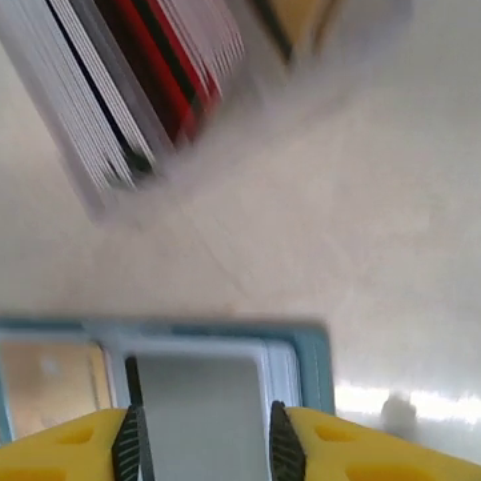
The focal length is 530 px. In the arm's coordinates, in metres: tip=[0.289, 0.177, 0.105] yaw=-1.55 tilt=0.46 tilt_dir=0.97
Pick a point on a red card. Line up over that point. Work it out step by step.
Red card: pixel (145, 20)
Where the gripper would land: (308, 287)
Gap right in the image ≈ -0.033 m
Gap up in the image ≈ 0.081 m
Image right, in the arm's axes = (cos(yaw), sin(yaw)) = (cos(-1.55), sin(-1.55)) = (0.021, -1.000)
Image up, in the arm's axes = (-sin(yaw), cos(yaw)) = (1.000, 0.021)
Move = gap right × image right + gap up × image up = -0.033 × (0.021, -1.000) + 0.081 × (1.000, 0.021) = (0.080, 0.035) m
Target = tip + move = (0.289, 0.177) + (0.080, 0.035) = (0.369, 0.212) m
Length of the move = √(0.080² + 0.035²) = 0.087 m
Lined up to begin with (within 0.02 m)? 0.087 ≥ 0.02, so no
